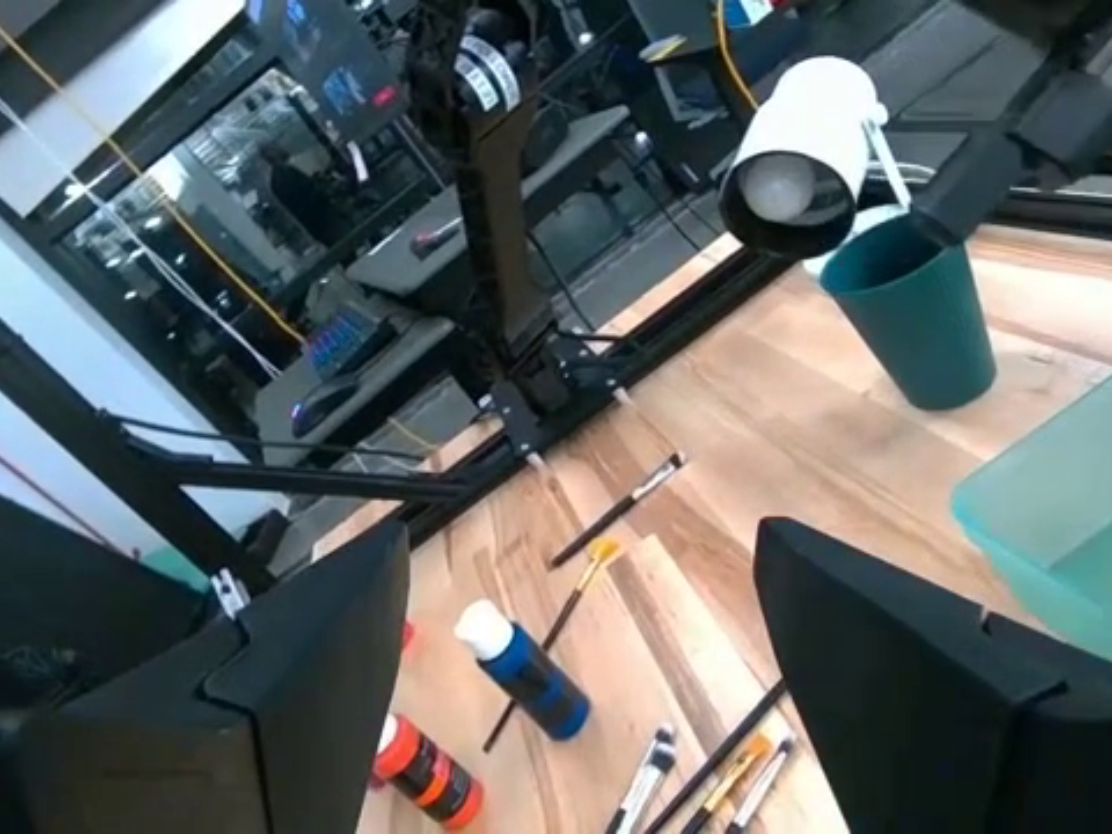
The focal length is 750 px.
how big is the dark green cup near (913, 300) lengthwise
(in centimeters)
roughly 12 cm

